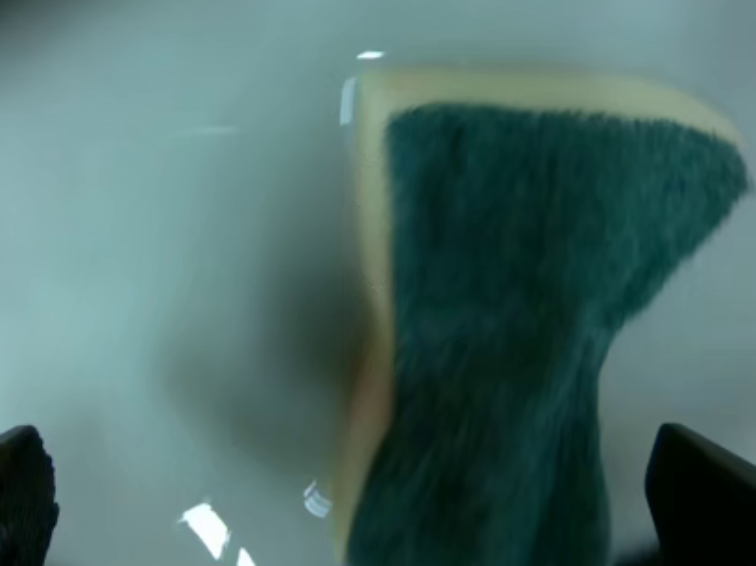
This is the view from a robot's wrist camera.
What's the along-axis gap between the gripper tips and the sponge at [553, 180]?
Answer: 27 mm
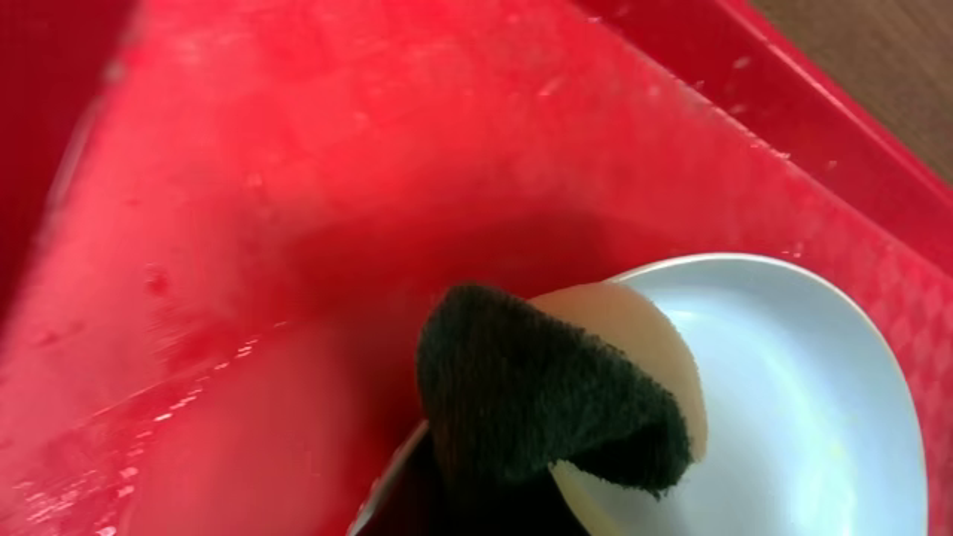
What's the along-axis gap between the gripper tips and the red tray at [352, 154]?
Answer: 21 mm
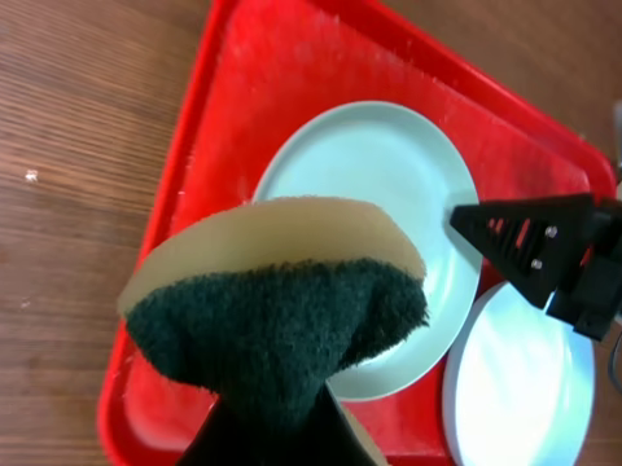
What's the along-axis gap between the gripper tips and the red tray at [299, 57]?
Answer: 202 mm
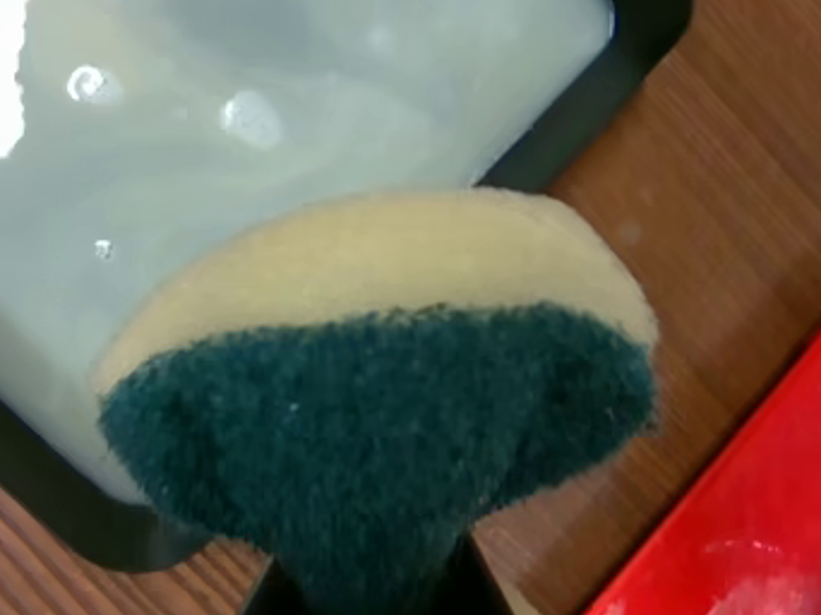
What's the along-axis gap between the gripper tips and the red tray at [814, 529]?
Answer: 175 mm
